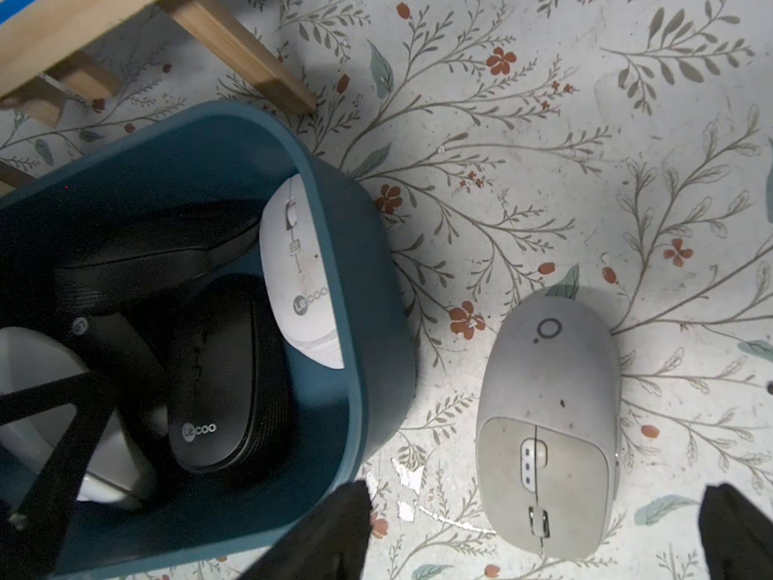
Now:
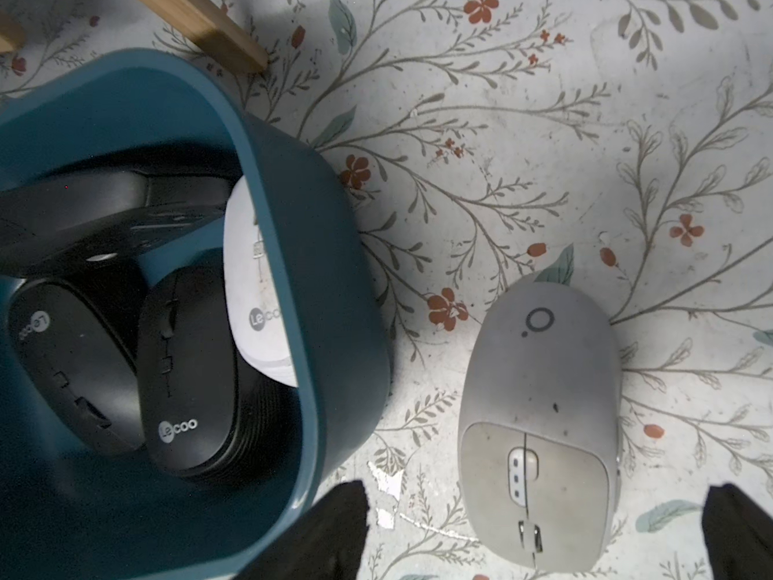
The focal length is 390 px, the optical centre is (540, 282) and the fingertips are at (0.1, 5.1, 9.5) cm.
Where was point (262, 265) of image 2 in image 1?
[298, 260]
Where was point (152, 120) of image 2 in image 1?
[223, 154]
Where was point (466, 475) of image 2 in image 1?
[482, 466]
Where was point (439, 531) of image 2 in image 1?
[455, 523]
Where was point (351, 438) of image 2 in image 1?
[381, 433]
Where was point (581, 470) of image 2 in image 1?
[584, 458]
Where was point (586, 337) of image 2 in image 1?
[590, 343]
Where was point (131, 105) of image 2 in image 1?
[209, 143]
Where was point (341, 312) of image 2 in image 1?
[378, 319]
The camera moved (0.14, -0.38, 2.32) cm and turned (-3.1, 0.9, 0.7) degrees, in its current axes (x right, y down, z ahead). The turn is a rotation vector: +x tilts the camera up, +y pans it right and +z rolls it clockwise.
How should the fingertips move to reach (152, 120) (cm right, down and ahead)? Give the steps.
Match in image 1: (223, 154)
Lens distortion: small
Corrected for the turn = (223, 154) rotated by (3.1, -0.9, -0.7) degrees = (205, 132)
Shift in x = 205 - 152 = 53 px
Pixels from centre = 205 - 540 = -335 px
Depth = (focal length × move right - pixels from centre × move ahead) / shift = (390 × 0.14 - (-335) × 2.32) / 53 = (54.6 - (-777.2)) / 53 = 831.8 / 53 = 15.7 cm
Right of the camera ≈ -15.7 cm
Down from the camera ≈ -6.1 cm
From the fingertips = (right, down, depth) - fingertips = (-15.7, -6.1, 15.7) - (0.1, 5.1, 9.5) = (-15.8, -11.2, 6.2) cm
Is that point where the fingertips would close? no
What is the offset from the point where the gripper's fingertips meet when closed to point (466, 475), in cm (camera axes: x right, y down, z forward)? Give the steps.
Match in image 1: (482, 466)
Lens distortion: small
Corrected for the turn = (482, 466) rotated by (3.1, -0.9, -0.7) degrees = (479, 442)
Shift in y = 442 - 475 = -33 px
Pixels from centre = 442 - 282 = 160 px
Depth = (focal length × move down - pixels from centre × move ahead) / shift = (390 × (-0.38) - 160 × 2.32) / (-33) = (-148.2 - 371.2) / (-33) = -519.4 / (-33) = 15.7 cm
Right of the camera ≈ -3.0 cm
Down from the camera ≈ 7.3 cm
From the fingertips = (right, down, depth) - fingertips = (-3.0, 7.3, 15.7) - (0.1, 5.1, 9.5) = (-3.1, 2.2, 6.2) cm
Is that point where the fingertips would close? no
